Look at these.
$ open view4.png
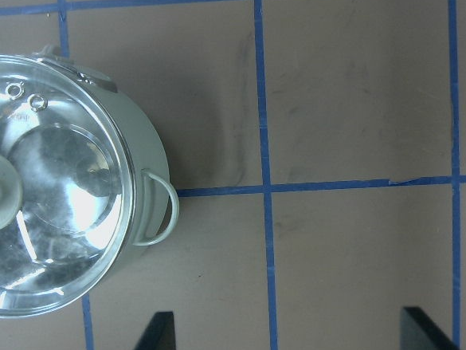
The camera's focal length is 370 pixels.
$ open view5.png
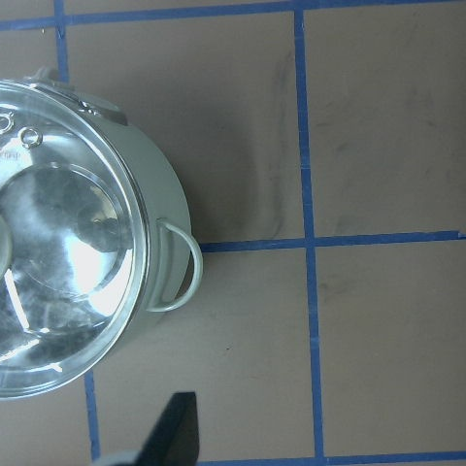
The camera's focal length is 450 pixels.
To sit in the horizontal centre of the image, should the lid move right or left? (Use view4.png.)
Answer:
right
